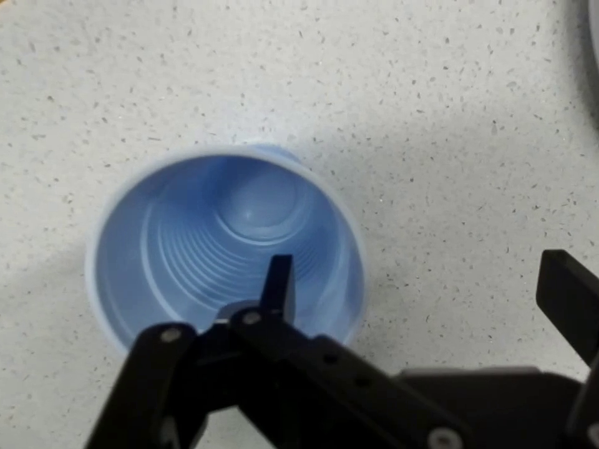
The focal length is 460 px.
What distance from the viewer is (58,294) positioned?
28.8 centimetres

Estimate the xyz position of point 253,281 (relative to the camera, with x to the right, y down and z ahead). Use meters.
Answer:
(-0.023, 0.029, 0.235)

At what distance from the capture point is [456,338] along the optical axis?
0.965 ft

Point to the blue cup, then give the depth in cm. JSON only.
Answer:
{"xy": [208, 237], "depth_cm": 24.5}

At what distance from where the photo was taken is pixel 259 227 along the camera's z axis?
269 millimetres

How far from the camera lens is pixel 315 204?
26.0 centimetres

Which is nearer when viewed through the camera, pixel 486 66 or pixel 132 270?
pixel 132 270

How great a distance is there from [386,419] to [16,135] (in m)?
0.26

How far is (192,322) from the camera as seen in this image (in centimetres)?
19.0

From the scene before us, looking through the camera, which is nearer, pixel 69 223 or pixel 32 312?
pixel 69 223

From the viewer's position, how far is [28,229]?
0.27m

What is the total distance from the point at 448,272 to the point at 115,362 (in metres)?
0.22

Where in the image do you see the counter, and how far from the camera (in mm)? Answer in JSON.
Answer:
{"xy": [457, 156], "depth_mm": 254}

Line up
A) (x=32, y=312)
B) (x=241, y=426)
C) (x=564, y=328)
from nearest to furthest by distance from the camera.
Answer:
(x=564, y=328) → (x=32, y=312) → (x=241, y=426)

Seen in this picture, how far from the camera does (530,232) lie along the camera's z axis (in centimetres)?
26.8

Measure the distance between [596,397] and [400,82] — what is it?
0.20m

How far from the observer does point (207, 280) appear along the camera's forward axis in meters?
0.22

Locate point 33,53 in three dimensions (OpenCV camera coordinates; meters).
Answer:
(-0.135, -0.087, 0.242)

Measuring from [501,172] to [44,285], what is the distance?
11.02 inches
